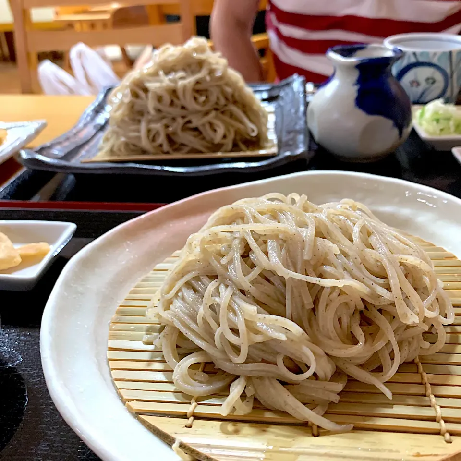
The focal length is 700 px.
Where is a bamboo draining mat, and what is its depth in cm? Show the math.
Pixel: (198, 156)
Edges: (81, 162), (276, 139)
Span in the image = √((276 − 81)² + (162 − 139)²) = 196 px
Physical span ≈ 15.2 cm
Distance = focal length × physical span / span in the image = 700 × 15.2 / 196 = 54.3 cm
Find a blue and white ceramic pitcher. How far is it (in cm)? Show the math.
Pixel: (361, 104)
Edges: (354, 161), (367, 45)
Span in the image = √((367 − 354)² + (161 − 45)²) = 117 px
Physical span ≈ 8.8 cm
Distance = focal length × physical span / span in the image = 700 × 8.8 / 117 = 52.6 cm
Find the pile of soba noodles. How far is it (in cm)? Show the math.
Pixel: (296, 306)
Edges: (150, 315), (442, 291)
Span in the image = √((442 − 150)² + (315 − 291)²) = 293 px
Physical span ≈ 15.3 cm
Distance = focal length × physical span / span in the image = 700 × 15.3 / 293 = 36.6 cm
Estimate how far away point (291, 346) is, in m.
0.352
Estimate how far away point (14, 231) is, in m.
0.461
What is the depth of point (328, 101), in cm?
53.9
